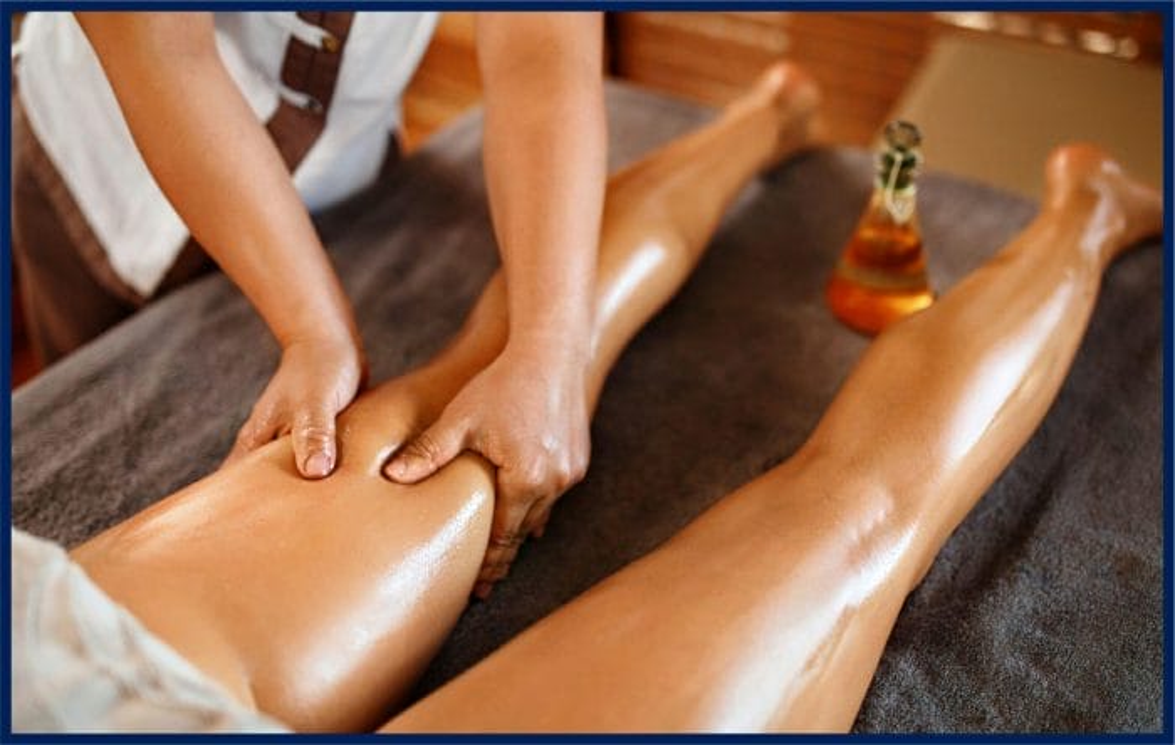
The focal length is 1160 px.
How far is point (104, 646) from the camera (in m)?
0.63
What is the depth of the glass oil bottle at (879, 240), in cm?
112.3
